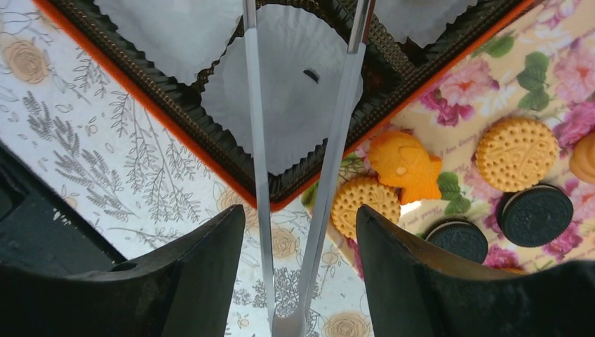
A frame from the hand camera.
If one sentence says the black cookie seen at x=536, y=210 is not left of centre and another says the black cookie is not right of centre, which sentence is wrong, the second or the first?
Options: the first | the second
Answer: the second
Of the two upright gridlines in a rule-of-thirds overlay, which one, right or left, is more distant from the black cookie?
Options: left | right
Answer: left
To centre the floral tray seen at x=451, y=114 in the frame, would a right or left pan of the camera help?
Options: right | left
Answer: right
